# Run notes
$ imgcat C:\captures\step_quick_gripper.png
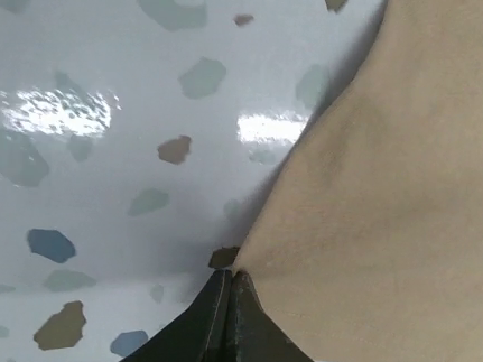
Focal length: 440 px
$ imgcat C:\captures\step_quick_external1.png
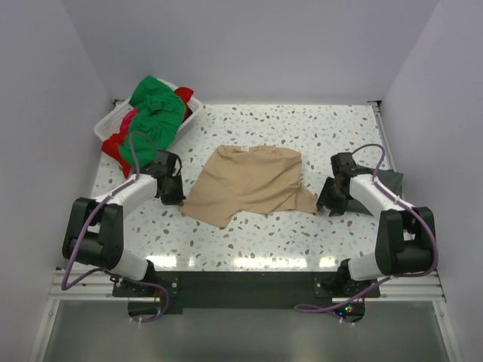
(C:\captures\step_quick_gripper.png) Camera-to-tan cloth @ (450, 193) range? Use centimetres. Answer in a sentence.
The tan cloth @ (450, 193) sits 15.7 cm from the camera.
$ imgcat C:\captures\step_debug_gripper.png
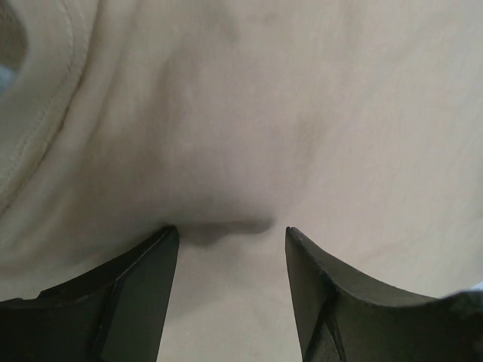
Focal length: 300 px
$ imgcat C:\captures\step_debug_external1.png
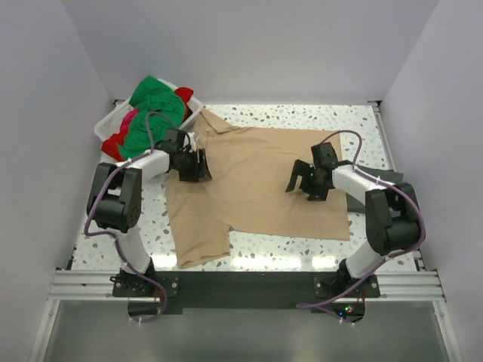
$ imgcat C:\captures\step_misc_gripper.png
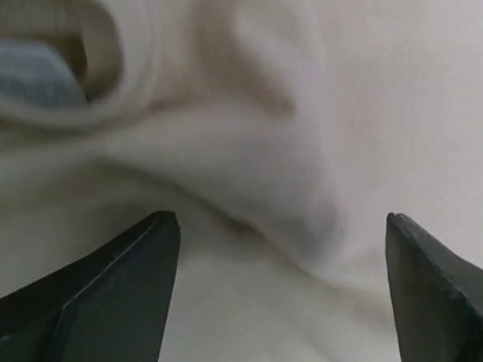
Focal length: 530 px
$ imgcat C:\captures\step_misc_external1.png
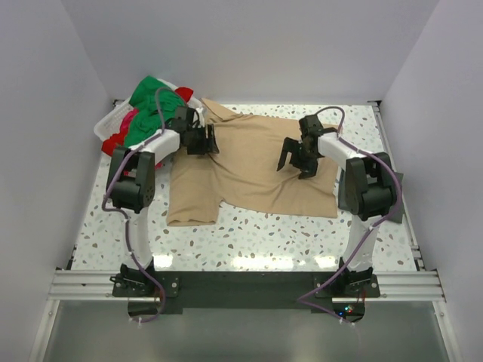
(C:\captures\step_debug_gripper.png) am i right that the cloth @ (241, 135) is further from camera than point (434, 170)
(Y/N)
N.
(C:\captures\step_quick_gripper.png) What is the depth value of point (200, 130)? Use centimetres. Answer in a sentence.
The estimated depth of point (200, 130) from the camera is 13.7 cm.
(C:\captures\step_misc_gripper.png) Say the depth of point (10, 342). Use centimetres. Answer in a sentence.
Measured from the camera, point (10, 342) is 7.1 cm away.
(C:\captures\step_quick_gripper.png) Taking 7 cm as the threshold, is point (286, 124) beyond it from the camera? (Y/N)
Y.
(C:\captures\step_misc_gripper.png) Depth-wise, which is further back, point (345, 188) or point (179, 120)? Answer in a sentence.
For point (345, 188) versus point (179, 120), the deeper object is point (345, 188).
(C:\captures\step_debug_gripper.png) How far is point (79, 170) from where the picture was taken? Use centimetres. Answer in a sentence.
Relative to the camera, point (79, 170) sits at a depth of 12.0 cm.
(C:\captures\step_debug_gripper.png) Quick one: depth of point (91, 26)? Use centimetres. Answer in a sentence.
In camera coordinates, point (91, 26) has a depth of 10.5 cm.
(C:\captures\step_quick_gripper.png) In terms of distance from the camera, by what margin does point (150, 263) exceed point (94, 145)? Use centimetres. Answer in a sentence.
Relative to the camera, point (150, 263) is deeper than point (94, 145) by 2.0 cm.
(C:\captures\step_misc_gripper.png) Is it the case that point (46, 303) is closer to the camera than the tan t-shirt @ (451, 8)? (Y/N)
Y.
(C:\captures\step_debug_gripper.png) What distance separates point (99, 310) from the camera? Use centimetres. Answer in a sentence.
The camera sees point (99, 310) at a depth of 6.7 cm.
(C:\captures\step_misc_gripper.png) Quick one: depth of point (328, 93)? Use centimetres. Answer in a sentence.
The depth of point (328, 93) is 16.7 cm.
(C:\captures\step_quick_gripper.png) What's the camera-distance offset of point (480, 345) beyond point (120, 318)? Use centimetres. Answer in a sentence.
Seen from the camera, point (480, 345) lies further off than point (120, 318) by about 3.4 cm.
